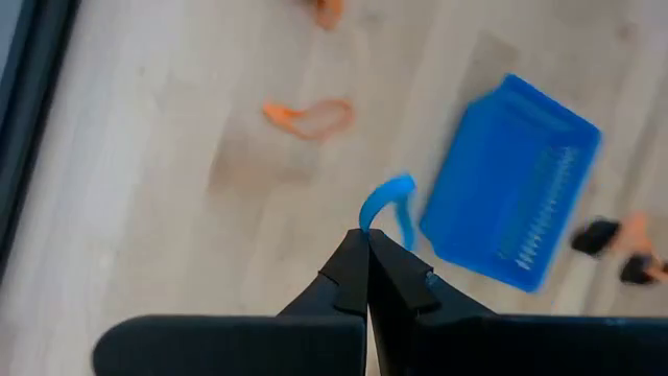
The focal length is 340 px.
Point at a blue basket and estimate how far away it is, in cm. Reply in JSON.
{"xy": [525, 144], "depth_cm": 33.4}
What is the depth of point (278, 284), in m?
0.286
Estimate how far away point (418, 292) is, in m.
0.066
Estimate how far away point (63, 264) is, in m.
0.241
